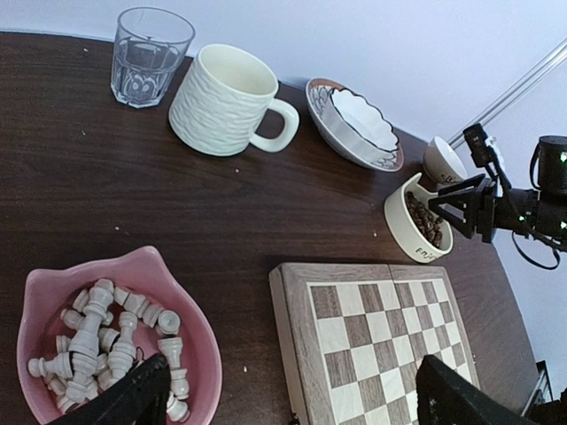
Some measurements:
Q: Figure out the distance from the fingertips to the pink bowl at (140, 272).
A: 4.9 inches
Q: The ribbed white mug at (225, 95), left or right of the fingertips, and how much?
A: 2.5 inches left
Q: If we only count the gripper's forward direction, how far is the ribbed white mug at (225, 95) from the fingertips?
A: 8.2 inches
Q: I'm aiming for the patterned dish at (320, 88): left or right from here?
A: Right
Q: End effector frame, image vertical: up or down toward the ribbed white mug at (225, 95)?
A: Up
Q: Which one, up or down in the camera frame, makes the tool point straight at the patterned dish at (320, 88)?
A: Up
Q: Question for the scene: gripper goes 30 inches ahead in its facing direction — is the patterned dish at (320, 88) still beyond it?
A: No
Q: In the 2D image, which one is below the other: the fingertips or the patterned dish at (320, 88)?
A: The fingertips
